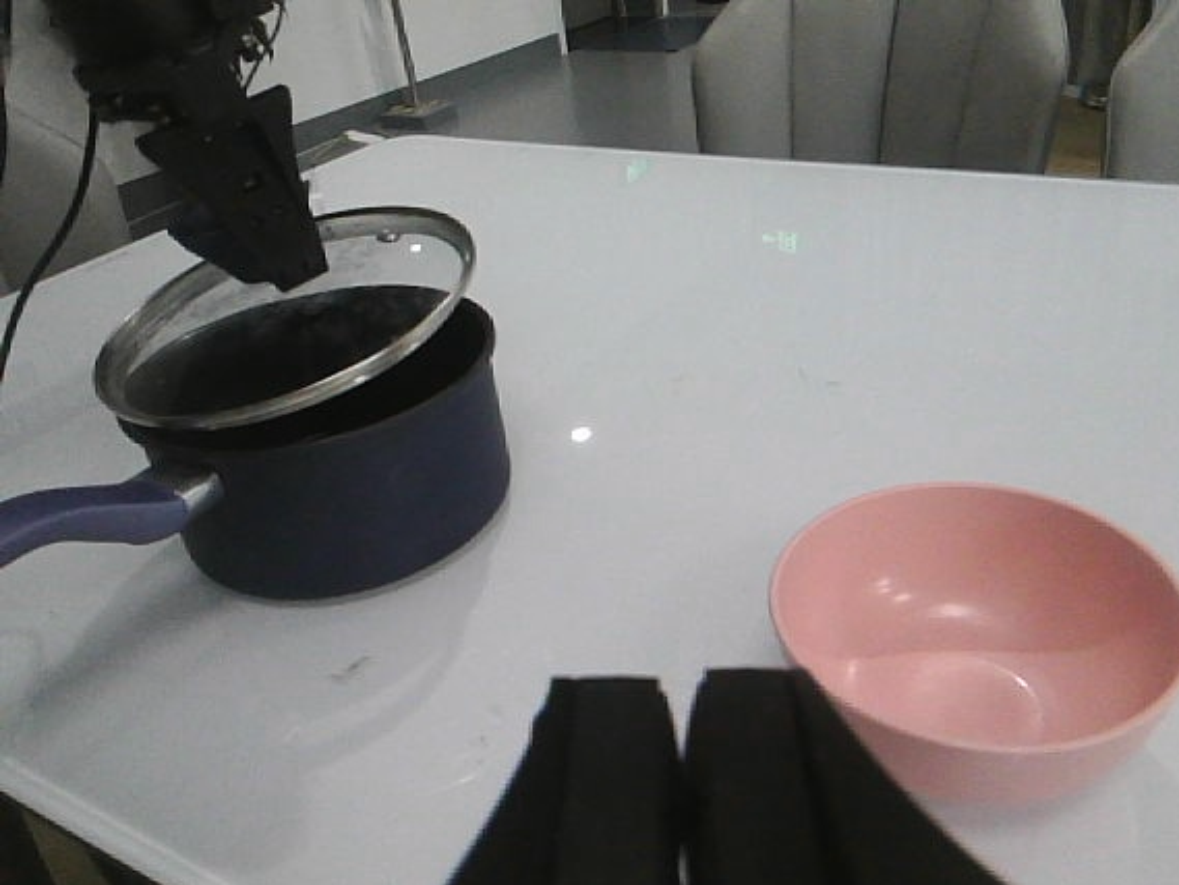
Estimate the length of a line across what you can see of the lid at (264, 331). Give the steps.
Physical size ≈ 17.0 cm
Edges: (100, 395), (473, 250)
Size in the image = √((473 − 100)² + (395 − 250)²) = 400 px
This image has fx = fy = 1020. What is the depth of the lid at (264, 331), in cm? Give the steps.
Depth = focal length × physical size ÷ size in the image = 1020 × 17.0 ÷ 400 = 43.4 cm
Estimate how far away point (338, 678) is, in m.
0.418
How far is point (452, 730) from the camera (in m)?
0.389
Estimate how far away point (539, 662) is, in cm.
41.7
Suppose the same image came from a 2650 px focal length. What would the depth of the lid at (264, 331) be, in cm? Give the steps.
Depth = focal length × physical size ÷ size in the image = 2650 × 17.0 ÷ 400 = 112.6 cm
